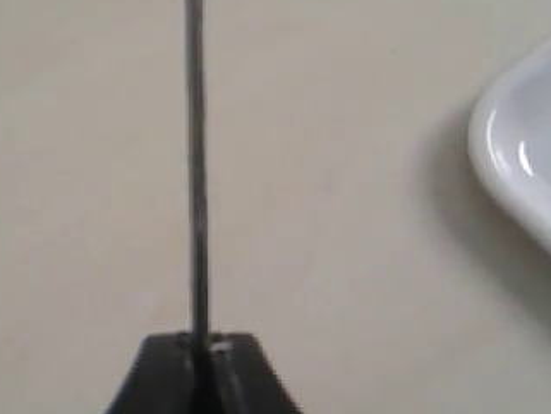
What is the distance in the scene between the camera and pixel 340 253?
25.9 cm

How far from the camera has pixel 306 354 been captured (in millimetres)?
246

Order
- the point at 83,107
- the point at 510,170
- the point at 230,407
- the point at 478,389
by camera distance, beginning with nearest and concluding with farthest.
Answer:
the point at 230,407 → the point at 478,389 → the point at 510,170 → the point at 83,107

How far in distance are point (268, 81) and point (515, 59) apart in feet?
0.27

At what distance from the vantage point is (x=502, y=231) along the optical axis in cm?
26.2

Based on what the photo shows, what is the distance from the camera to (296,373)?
0.798ft

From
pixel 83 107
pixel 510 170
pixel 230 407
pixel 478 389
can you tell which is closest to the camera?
pixel 230 407

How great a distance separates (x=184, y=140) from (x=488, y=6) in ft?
0.38

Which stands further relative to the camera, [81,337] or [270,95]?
[270,95]

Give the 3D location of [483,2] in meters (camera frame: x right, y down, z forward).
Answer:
(0.071, -0.071, 0.300)

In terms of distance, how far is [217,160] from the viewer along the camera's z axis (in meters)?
0.27

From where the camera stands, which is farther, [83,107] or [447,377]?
[83,107]

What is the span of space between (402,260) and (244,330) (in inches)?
2.04

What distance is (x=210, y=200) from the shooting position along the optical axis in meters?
0.27

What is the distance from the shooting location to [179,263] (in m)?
0.26

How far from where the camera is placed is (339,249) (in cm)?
26.0

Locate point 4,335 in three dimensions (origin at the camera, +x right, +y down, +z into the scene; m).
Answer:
(-0.081, 0.039, 0.249)

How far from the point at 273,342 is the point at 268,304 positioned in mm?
11

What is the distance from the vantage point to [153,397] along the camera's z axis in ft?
0.31

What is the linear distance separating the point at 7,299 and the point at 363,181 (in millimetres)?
116

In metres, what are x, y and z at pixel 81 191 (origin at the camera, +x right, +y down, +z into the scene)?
(-0.063, -0.005, 0.270)

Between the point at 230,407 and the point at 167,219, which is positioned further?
the point at 167,219

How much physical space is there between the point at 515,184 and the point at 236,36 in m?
0.11
